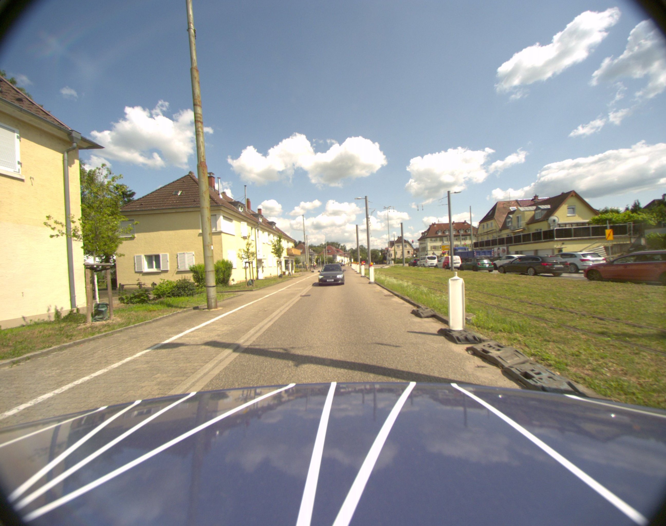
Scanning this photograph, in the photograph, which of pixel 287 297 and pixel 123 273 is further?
pixel 123 273

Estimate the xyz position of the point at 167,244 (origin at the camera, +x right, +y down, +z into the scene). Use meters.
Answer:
(-13.35, -1.65, 18.67)

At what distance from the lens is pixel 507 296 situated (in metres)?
9.82

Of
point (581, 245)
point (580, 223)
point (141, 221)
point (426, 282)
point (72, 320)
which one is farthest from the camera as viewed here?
point (580, 223)

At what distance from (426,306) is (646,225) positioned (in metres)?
37.9

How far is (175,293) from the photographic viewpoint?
11.3m

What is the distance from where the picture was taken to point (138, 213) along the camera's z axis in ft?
60.6

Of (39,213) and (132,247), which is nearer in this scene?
(39,213)

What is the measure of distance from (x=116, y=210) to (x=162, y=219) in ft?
16.2

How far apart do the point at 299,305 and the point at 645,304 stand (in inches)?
457

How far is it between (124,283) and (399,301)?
21.7m

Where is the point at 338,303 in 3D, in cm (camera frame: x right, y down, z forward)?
(15, 154, 952)

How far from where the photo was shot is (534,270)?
631 inches

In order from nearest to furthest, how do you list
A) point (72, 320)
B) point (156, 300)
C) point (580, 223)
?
point (72, 320)
point (156, 300)
point (580, 223)

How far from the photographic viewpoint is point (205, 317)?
774 cm

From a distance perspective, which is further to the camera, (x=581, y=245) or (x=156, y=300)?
(x=581, y=245)

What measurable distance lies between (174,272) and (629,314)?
79.6 ft

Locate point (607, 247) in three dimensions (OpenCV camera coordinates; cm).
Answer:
(2932, -196, 2514)

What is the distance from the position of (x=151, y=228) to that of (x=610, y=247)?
4469 centimetres

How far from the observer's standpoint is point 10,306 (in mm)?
6640

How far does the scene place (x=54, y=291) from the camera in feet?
25.2

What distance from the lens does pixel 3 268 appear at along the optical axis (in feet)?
21.5

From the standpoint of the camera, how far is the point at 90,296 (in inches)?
258
